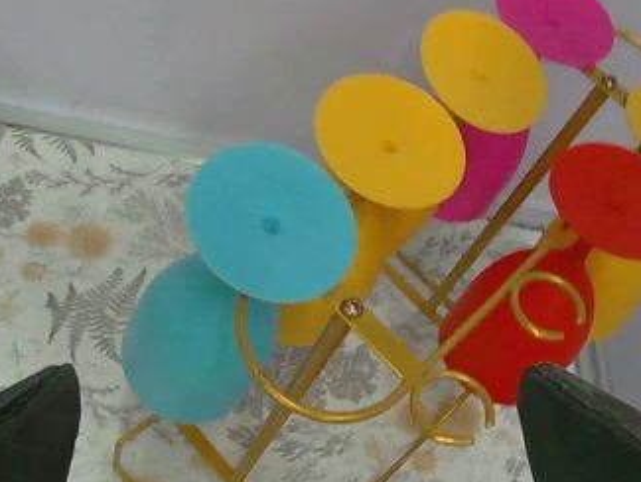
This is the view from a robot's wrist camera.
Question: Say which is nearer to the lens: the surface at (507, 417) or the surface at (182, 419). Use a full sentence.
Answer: In the comparison between the surface at (507, 417) and the surface at (182, 419), the closer to the camera is the surface at (182, 419).

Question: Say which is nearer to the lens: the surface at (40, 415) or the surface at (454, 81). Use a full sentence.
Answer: In the comparison between the surface at (40, 415) and the surface at (454, 81), the closer to the camera is the surface at (40, 415).

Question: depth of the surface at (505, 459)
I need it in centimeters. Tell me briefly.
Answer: The depth at the surface at (505, 459) is 67.2 centimetres.

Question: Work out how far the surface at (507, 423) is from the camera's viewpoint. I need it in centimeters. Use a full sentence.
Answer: From the lens, the surface at (507, 423) is about 69.1 centimetres away.

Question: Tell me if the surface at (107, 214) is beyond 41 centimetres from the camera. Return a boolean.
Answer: true

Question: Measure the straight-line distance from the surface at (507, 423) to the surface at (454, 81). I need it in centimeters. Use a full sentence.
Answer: The distance of the surface at (507, 423) from the surface at (454, 81) is about 39.3 centimetres.

